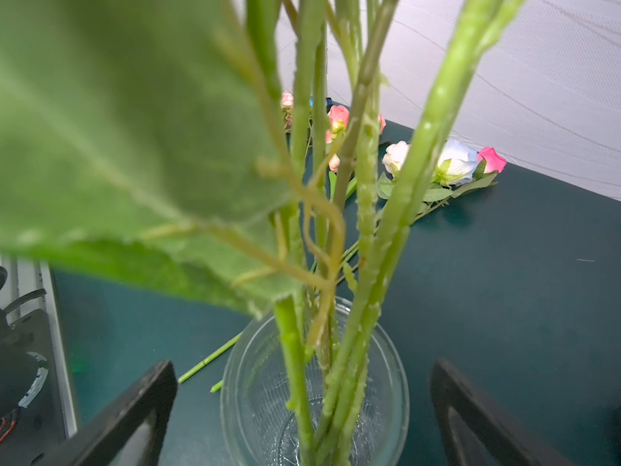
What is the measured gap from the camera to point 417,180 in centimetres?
7.6

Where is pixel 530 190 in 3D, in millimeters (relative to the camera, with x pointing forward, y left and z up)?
(490, -394, 73)

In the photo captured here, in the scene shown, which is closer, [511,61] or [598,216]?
[598,216]

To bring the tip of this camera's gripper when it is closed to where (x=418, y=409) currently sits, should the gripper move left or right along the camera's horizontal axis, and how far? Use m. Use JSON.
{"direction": "right", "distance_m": 0.110}

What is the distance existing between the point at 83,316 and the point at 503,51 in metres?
0.79

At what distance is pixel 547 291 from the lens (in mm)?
351

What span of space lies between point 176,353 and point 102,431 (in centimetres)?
27.7

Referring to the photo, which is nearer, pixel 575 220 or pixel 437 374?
pixel 437 374

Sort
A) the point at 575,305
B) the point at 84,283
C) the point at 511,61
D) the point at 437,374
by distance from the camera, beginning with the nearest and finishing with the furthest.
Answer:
1. the point at 437,374
2. the point at 575,305
3. the point at 84,283
4. the point at 511,61

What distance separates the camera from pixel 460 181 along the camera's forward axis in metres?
0.46

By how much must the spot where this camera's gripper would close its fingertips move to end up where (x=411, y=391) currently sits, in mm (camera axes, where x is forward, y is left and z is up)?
(182, -108, -103)

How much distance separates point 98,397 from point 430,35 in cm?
79.4

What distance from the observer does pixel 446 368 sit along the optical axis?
8.7 centimetres

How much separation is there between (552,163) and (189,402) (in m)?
0.67

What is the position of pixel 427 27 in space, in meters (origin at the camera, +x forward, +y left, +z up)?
(0.557, -0.246, 0.406)

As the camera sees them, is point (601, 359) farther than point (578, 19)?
No

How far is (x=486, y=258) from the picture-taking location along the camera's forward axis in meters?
0.39

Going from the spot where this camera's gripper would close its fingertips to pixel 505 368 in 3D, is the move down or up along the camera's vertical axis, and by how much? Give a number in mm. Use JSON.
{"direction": "down", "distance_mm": 85}

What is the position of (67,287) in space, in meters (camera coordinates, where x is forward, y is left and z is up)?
(0.379, 0.371, -0.076)

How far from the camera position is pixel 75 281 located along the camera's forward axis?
0.39 metres

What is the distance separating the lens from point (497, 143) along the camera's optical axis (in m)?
0.55

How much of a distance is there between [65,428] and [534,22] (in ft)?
2.67

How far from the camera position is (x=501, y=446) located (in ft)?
0.21

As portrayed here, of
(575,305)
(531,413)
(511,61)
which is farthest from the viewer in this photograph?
(511,61)

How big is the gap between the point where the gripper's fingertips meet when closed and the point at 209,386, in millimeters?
242

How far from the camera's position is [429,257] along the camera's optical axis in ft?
1.29

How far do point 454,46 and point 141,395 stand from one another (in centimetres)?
12.6
